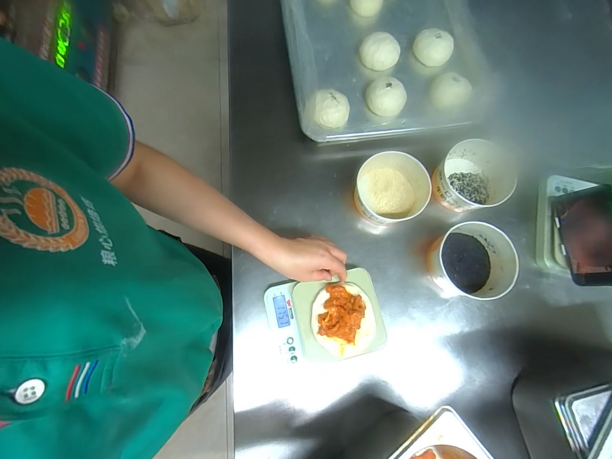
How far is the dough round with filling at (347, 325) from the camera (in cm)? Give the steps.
Edges: (343, 282), (343, 358)
True span ≈ 12.2 cm
Span in the image = 358 - 282 = 76 px
Focal length ≈ 270 px
Distance from the camera = focal length * true span / span in the image = 270 * 12.2 / 76 = 43.3 cm
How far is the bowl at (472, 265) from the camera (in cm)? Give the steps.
Edges: (426, 260), (519, 260)
True span ≈ 16.7 cm
Span in the image = 519 - 426 = 93 px
Distance from the camera = focal length * true span / span in the image = 270 * 16.7 / 93 = 48.5 cm
